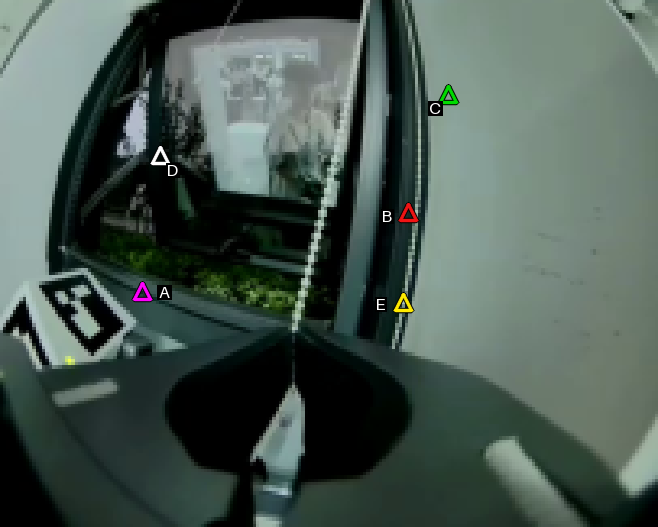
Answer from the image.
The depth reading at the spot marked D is 440 mm.
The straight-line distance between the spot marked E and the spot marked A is 404 mm.
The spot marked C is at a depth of 165 mm.
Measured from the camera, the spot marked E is 237 mm away.
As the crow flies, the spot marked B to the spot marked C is 145 mm.
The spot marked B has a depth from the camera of 224 mm.
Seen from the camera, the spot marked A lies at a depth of 261 mm.
